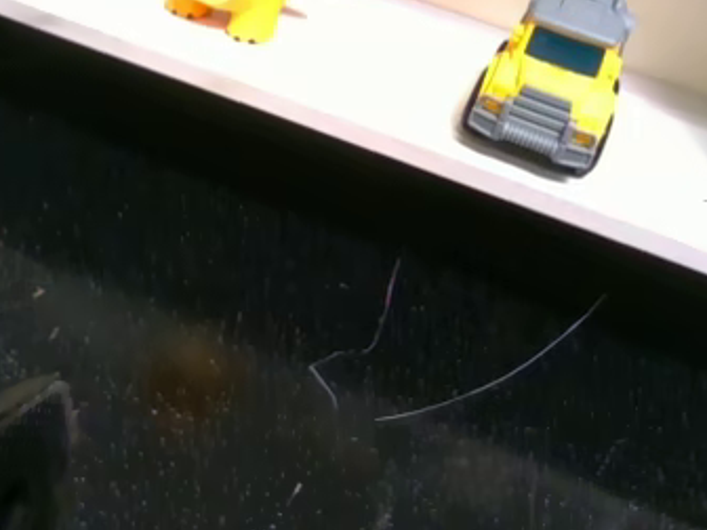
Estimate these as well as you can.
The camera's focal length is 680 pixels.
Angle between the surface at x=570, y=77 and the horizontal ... 31 deg
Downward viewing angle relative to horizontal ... 41 deg
